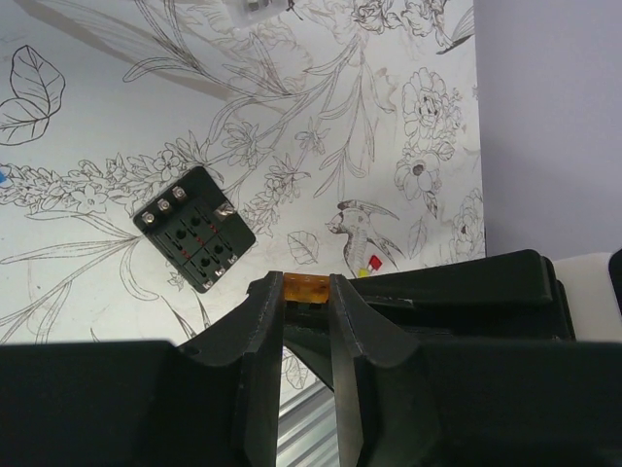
In this picture, how far from the camera is point [8, 239], in centimeters? Answer in JSON.
Answer:
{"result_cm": 24.0}
Let me know the depth of point [519, 103]. (in centimeters) Answer in JSON.
Answer:
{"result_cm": 57.1}
Range to point [238, 384], in centimeters? Answer in JSON.
Answer:
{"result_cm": 5.1}
